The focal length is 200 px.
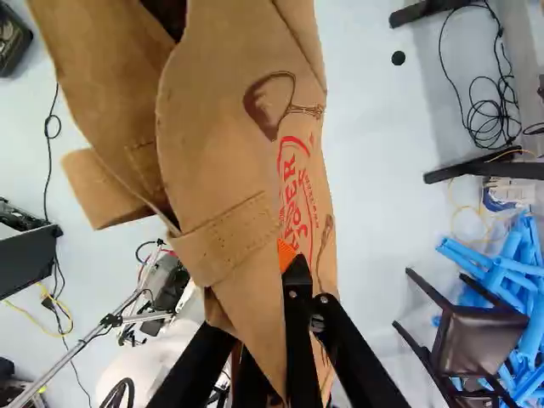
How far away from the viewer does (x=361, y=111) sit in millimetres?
1172

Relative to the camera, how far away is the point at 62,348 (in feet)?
5.28

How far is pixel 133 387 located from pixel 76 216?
1467 millimetres

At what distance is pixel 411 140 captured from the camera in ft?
3.96

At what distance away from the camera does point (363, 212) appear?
4.315ft

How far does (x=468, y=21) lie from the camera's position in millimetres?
1045

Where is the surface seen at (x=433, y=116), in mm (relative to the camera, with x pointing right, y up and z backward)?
(904, 560, -1171)

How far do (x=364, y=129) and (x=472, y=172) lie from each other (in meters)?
0.65

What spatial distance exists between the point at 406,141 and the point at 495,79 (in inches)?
23.90

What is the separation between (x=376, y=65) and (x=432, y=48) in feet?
1.06

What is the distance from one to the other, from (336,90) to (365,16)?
0.39 meters

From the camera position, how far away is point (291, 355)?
9.4 centimetres

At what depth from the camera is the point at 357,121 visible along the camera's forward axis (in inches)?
46.71

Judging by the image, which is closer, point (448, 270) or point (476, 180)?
point (476, 180)

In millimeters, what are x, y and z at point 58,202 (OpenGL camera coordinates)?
(-1497, 67, -1342)

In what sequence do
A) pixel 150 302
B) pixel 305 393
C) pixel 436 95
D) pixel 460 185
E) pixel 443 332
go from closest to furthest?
1. pixel 305 393
2. pixel 150 302
3. pixel 443 332
4. pixel 436 95
5. pixel 460 185

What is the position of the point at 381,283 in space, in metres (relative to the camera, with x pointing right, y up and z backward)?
(0.718, -0.502, -1.433)

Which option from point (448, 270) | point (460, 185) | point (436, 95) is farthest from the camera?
point (448, 270)

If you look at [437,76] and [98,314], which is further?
[98,314]

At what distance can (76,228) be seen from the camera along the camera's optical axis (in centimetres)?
138.3

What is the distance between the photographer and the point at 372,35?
3.532 ft

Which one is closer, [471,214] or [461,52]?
[461,52]

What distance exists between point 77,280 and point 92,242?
0.36 metres
